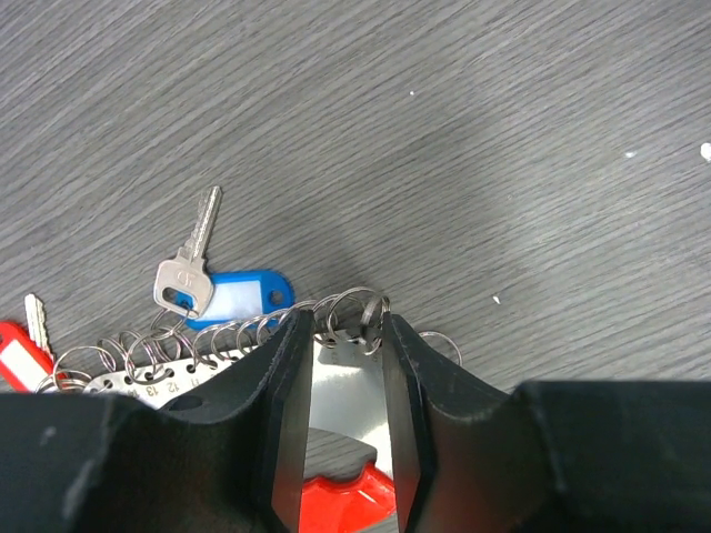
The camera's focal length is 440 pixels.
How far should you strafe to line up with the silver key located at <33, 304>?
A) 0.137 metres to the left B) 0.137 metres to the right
A
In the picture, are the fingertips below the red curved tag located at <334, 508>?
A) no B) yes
A
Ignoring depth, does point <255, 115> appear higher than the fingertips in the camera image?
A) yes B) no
A
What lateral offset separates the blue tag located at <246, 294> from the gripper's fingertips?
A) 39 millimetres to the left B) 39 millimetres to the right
A
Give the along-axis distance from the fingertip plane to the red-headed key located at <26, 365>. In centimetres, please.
0.9 centimetres
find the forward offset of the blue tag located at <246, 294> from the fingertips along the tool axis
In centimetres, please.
2.0 centimetres
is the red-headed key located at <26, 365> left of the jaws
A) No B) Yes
B
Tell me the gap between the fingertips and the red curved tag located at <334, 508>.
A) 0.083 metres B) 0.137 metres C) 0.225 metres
A
